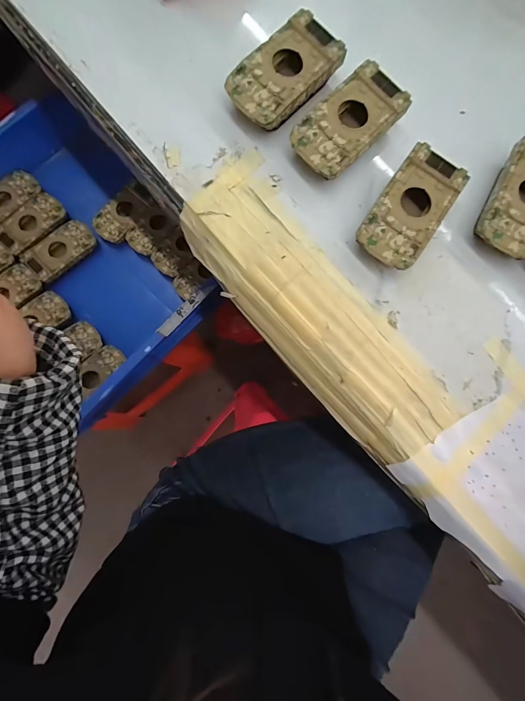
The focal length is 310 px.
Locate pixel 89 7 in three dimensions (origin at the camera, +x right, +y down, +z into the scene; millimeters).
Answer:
(-149, -295, 266)

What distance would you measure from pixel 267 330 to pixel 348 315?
0.066 metres

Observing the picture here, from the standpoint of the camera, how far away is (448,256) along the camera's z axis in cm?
26.1

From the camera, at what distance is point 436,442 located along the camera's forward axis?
0.782 feet

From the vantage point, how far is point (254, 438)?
0.377 meters

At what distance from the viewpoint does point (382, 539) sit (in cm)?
38.1

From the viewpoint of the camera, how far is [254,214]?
9.85 inches

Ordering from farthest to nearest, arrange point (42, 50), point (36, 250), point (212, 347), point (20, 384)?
point (212, 347) > point (36, 250) > point (42, 50) > point (20, 384)

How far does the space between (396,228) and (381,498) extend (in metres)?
0.261

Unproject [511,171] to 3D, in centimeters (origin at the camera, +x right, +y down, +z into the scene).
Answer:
(19.9, -14.3, 24.8)

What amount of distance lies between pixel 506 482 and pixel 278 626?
0.199m

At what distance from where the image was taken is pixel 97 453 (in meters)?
0.897

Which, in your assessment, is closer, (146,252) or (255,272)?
(255,272)

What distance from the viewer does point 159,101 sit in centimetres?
25.9

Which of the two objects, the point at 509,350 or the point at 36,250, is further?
the point at 36,250

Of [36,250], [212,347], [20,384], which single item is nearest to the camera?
[20,384]

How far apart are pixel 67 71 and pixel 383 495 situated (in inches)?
19.01

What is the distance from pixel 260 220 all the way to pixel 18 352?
0.190 m

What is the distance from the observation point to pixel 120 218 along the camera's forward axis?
45.4 cm

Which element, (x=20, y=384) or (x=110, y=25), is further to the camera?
(x=110, y=25)

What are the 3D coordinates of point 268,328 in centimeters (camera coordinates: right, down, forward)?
(0.5, -1.8, 25.2)

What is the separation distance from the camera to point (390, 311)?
252mm
